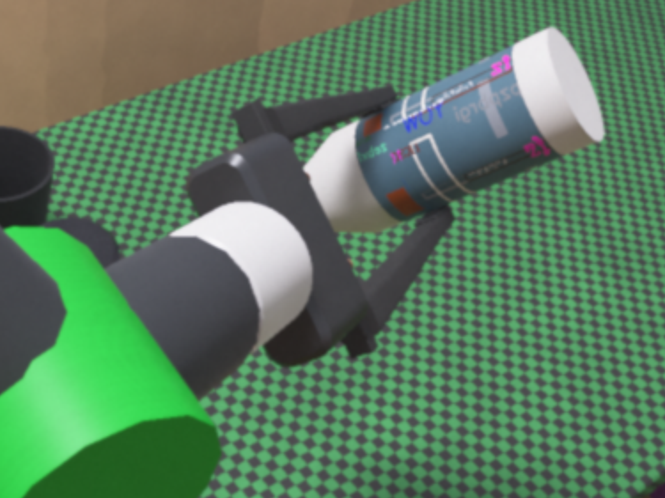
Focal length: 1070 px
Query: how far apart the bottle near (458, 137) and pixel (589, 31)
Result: 855 millimeters
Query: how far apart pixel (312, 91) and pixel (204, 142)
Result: 144 millimeters
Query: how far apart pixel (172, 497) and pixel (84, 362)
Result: 44 millimeters
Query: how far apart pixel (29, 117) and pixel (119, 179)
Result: 418 millimeters
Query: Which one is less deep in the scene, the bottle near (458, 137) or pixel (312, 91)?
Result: the bottle near (458, 137)
